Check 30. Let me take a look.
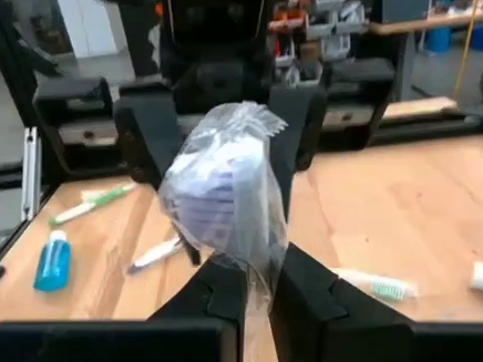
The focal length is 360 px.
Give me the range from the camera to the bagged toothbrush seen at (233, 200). 3.5 inches
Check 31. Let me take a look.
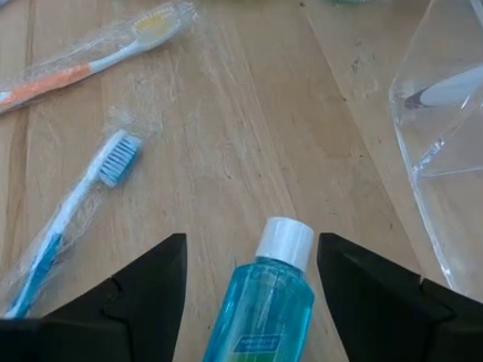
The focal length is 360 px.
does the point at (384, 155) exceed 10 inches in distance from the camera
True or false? false
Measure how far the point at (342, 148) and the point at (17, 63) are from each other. 8.5 inches
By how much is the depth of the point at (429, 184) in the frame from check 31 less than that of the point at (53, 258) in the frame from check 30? 8.5 inches
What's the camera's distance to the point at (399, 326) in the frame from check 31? 2.7 inches
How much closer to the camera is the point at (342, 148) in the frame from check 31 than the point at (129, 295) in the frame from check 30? 6.8 inches
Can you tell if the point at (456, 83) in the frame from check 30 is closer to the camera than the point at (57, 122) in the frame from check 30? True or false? false
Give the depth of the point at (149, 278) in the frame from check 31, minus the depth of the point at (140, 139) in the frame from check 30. -3.5 inches
